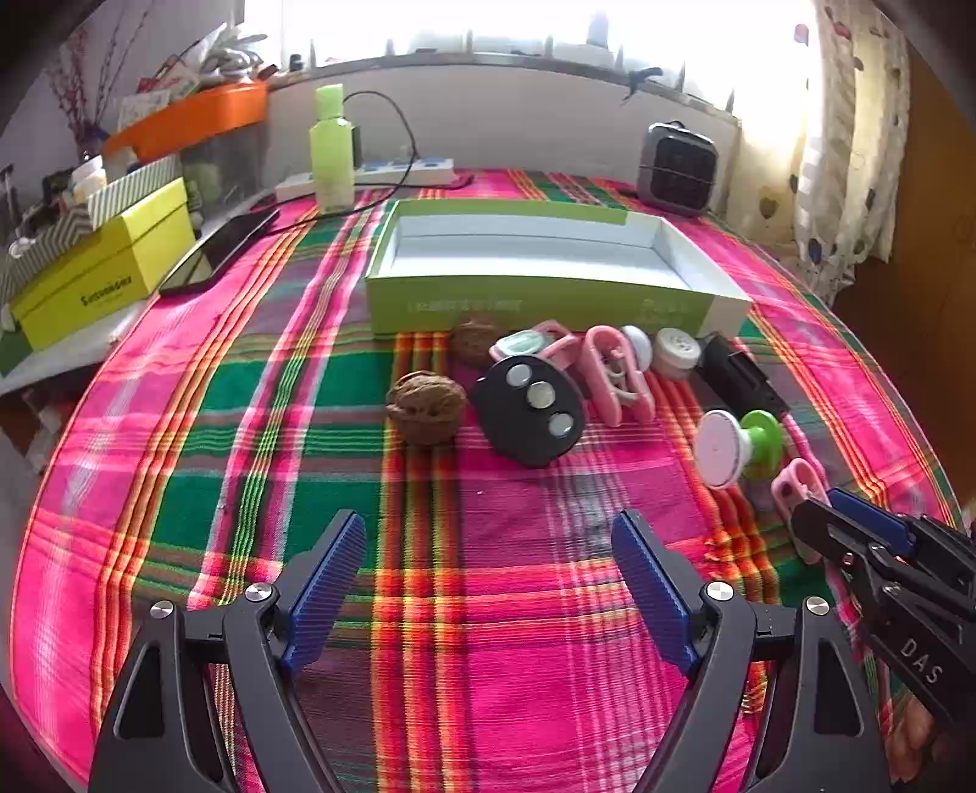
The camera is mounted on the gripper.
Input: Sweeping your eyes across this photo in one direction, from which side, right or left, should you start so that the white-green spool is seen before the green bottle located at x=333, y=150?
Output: right
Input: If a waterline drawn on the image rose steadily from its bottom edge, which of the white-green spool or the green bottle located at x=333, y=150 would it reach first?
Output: the white-green spool
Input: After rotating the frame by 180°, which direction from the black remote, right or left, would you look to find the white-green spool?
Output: left
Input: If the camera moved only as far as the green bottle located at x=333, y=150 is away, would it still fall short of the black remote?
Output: no
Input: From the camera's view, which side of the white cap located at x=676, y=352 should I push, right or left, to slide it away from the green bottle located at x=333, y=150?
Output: left
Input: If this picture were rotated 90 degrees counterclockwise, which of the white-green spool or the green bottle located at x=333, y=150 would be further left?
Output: the green bottle
